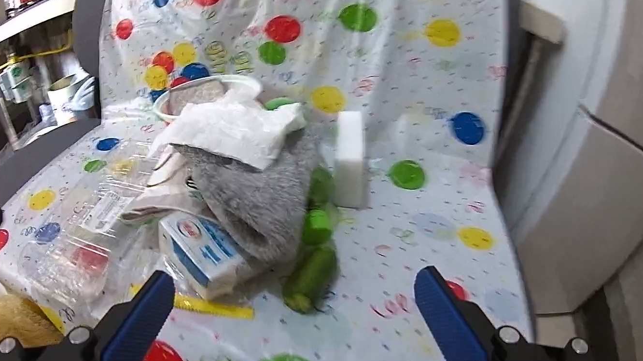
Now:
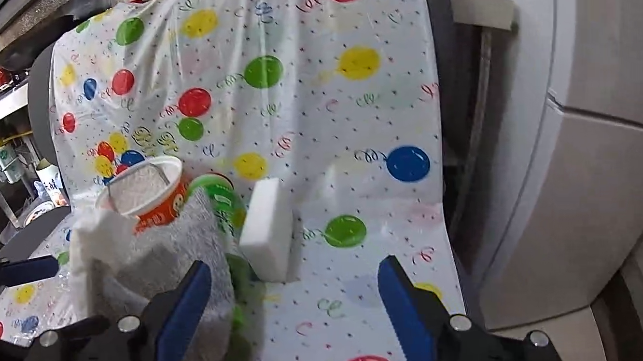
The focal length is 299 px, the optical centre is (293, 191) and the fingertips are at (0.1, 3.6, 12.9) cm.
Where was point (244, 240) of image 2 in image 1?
[340, 155]
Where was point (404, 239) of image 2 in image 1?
[457, 191]
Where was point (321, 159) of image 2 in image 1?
[396, 106]
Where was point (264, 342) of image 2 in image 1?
[346, 260]
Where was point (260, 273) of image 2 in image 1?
[339, 194]
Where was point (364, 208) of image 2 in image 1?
[425, 158]
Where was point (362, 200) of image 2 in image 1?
[425, 151]
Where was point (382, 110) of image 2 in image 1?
[454, 78]
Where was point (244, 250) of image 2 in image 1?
[336, 165]
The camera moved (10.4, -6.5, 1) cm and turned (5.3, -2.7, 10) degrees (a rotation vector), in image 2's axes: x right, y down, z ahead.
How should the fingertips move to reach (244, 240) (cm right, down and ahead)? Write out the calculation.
Match in image 1: (340, 155)
Lens distortion: small
Without the rotation = (340, 155) rotated by (-5.3, 2.7, -10) degrees = (349, 174)
Shift in x = 349 - 244 = 105 px
Pixels from centre = 349 - 293 = 56 px
Depth = (focal length · move right - pixels from centre · move ahead) / shift = (299 · 10.4 - 56 · 1) / 105 = (3109.6 - 56) / 105 = 3053.6 / 105 = 29.1 cm
Right of the camera ≈ -4.8 cm
Down from the camera ≈ 4.9 cm
Offset = (right, down, depth) - fingertips = (-4.8, 4.9, 29.1) - (0.1, 3.6, 12.9) = (-4.9, 1.3, 16.2) cm
Is that point where the fingertips would close? no
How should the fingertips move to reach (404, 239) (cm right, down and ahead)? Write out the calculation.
Match in image 1: (457, 191)
Lens distortion: too large to triangulate
Estimated depth ≈ 33.8 cm
Right of the camera ≈ 13.3 cm
Down from the camera ≈ 5.8 cm
Offset = (right, down, depth) - fingertips = (13.3, 5.8, 33.8) - (0.1, 3.6, 12.9) = (13.2, 2.2, 20.9) cm
Is that point where the fingertips would close? no
